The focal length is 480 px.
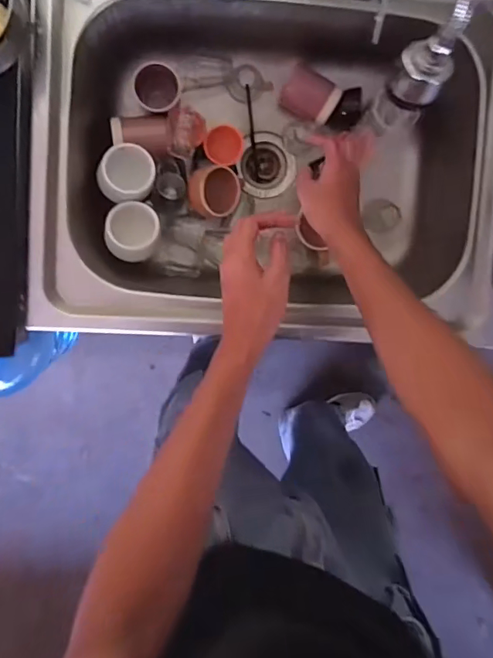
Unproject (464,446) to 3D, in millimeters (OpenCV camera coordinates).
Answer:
(168, 86, 389)

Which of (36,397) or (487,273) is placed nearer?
(487,273)

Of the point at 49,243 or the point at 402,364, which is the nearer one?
the point at 402,364

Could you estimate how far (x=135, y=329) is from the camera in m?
0.663

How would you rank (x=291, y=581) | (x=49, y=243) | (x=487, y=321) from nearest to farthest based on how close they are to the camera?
(x=291, y=581) → (x=49, y=243) → (x=487, y=321)

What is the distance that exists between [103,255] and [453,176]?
1.737ft

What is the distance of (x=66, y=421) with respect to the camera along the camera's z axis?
1487 millimetres

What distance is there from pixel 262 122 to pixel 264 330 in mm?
449

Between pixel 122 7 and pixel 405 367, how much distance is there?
0.563m

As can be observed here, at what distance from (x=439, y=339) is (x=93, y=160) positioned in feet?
1.698

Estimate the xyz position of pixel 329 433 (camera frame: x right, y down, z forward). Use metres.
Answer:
(0.177, 0.211, 1.071)

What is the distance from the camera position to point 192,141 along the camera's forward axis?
677mm

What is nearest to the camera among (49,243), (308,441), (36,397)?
(49,243)

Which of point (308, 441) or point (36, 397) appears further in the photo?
point (36, 397)

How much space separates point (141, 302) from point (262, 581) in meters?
0.347

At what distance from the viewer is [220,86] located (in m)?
0.719

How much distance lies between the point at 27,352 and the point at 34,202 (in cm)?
57.8

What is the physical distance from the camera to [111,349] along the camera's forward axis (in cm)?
144.6

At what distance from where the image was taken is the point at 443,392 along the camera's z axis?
40.8 centimetres

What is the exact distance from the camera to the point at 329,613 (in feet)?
1.653

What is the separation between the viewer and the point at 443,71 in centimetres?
38.0

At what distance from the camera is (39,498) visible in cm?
153.3

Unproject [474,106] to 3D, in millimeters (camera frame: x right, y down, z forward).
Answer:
(313, -305, 610)
